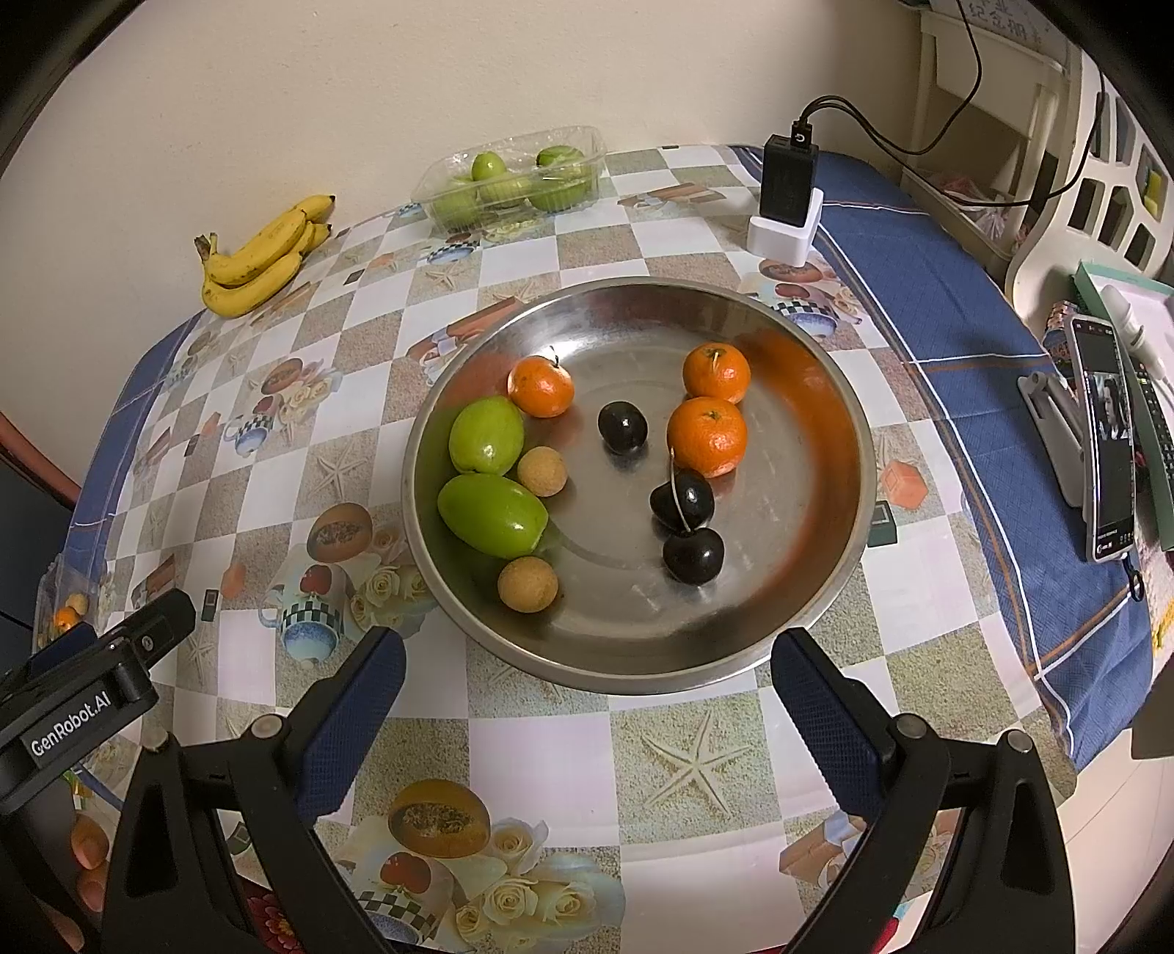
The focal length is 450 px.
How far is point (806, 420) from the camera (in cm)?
22.2
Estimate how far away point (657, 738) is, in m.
0.174
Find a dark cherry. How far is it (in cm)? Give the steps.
Location: (621, 422)
Opposite edges: (611, 403), (634, 450)
Size in pixels = sqrt((634 - 611)^2 + (450 - 403)^2) = 52 px
Physical size: about 2.7 cm
Depth = focal length * physical size / size in pixels = 450 * 2.7 / 52 = 23.4 cm
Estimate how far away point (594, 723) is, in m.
0.182
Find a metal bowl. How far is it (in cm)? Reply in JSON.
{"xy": [621, 627], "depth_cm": 20.0}
